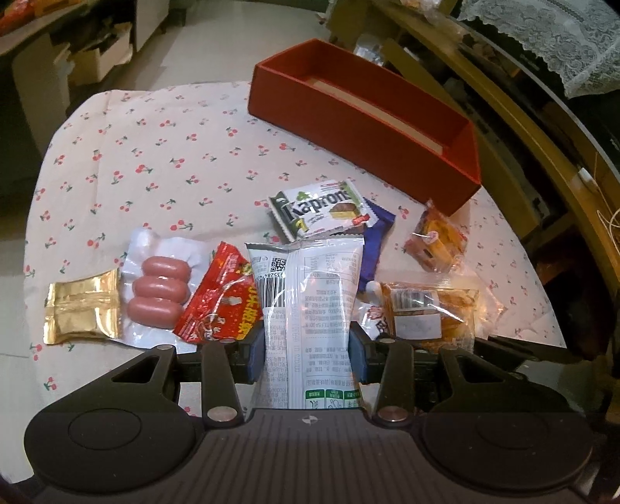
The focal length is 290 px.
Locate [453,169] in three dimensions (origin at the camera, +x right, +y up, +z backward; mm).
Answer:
(151, 96, -265)

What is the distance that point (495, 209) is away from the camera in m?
0.386

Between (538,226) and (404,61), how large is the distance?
0.554 meters

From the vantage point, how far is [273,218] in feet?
0.831

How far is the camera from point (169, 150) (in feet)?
0.849

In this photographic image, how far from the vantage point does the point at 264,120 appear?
0.320 metres

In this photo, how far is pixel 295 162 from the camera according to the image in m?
0.297

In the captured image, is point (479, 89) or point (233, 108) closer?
point (233, 108)

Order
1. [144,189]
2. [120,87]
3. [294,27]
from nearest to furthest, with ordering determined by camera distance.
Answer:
[144,189]
[120,87]
[294,27]

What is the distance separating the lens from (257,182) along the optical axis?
0.884 ft

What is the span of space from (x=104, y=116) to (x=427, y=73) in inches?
25.60

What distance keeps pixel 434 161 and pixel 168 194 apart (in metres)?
0.264

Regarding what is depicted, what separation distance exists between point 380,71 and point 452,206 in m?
0.236

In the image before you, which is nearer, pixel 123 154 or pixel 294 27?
pixel 123 154

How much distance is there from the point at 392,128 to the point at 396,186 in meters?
0.075

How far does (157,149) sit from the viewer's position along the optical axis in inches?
10.07

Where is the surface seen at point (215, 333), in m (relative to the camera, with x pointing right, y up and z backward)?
(-0.061, -0.047, -0.178)

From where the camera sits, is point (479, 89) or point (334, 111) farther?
point (479, 89)

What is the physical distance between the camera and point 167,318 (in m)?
0.177

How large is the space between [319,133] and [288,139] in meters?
0.036

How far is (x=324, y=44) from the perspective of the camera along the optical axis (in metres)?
0.354

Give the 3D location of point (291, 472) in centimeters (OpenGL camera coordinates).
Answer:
(-0.3, -3.9, -4.3)

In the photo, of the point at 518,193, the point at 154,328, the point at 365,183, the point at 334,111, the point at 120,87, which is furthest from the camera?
the point at 120,87
